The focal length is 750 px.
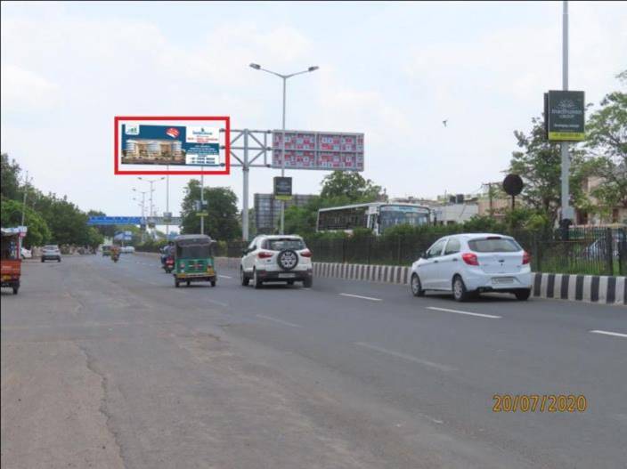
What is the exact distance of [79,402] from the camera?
6.90m

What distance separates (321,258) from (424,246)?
36.5ft

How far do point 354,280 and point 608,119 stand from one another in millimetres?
25391

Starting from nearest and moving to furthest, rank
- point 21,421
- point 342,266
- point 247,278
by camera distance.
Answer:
point 21,421 → point 247,278 → point 342,266

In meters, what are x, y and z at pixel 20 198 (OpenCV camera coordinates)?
(-26.14, -3.26, 67.44)

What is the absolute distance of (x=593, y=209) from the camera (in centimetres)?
4881

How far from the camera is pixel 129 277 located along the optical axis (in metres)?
33.1

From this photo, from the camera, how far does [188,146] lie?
134 feet

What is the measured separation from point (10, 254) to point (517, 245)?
438 inches

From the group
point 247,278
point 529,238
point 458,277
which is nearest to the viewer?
point 458,277

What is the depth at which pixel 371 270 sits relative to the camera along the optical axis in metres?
30.5

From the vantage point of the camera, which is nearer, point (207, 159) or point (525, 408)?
point (525, 408)

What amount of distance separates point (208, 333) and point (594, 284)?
965cm

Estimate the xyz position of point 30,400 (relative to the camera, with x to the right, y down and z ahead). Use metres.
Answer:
(-2.55, 1.50, 6.82)

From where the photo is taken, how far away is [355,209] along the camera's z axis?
45188 millimetres

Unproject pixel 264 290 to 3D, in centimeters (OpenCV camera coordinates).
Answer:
(-149, 173, 2323)

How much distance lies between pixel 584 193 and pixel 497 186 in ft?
18.5

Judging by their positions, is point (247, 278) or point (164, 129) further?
point (164, 129)

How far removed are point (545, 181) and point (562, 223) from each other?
2373 centimetres

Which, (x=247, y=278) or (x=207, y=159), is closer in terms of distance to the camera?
(x=247, y=278)

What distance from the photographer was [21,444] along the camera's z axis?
530cm

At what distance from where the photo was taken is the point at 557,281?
61.0 feet

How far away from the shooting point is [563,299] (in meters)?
18.2
